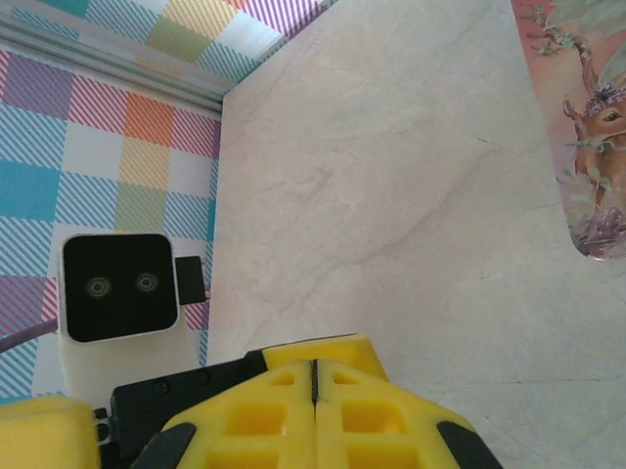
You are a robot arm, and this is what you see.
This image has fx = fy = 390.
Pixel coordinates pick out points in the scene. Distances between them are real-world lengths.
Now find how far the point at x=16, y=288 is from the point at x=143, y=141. 0.322 metres
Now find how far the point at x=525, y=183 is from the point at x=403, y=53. 0.201 metres
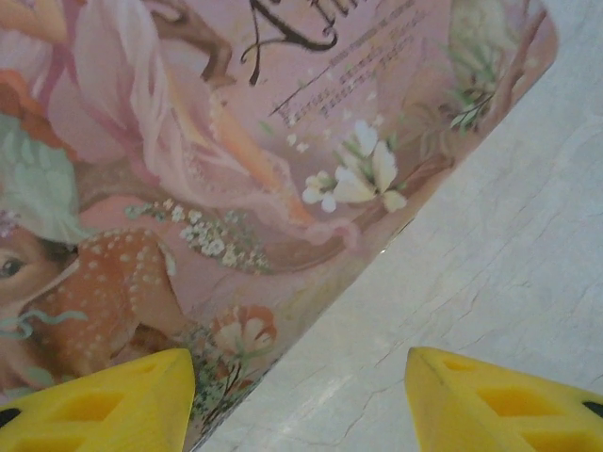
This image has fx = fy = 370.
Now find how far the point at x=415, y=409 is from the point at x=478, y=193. 0.205 metres
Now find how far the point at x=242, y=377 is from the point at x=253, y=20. 0.107 metres
